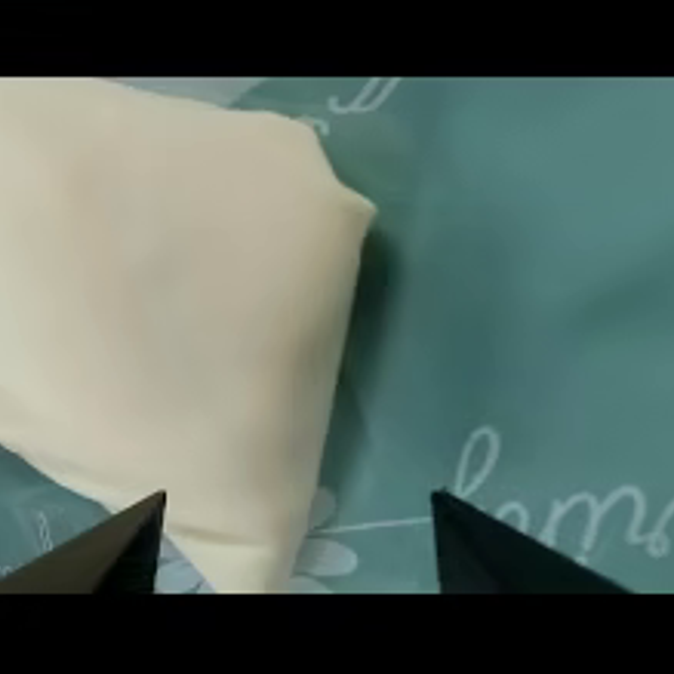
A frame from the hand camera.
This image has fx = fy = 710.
- How far does point (386, 118) sit from point (410, 241)? Use millimetres. Roughly is fine. Tell me briefly.
- Approximately 33 mm.
- Give me the depth of point (500, 398). Use millimetres. Roughly is fine. Tell me briefly.
- About 191 mm from the camera.
- What's the straight distance from point (367, 417) over to point (533, 426)? Use millimetres. Roughly is fine. Tell me briefly.
- ~51 mm
- In three-dimensional space, how far apart are point (610, 189) and point (469, 352)? Use millimetres. Roughly is fine. Tell me briefly.
- Looks like 54 mm.
- Give me the depth of point (469, 352). Use millimetres. Roughly is fine. Tell me briefly.
- Roughly 193 mm.
- Need the farther of point (367, 417) and point (533, 426) from the camera. Answer in a sentence.
- That's point (367, 417).
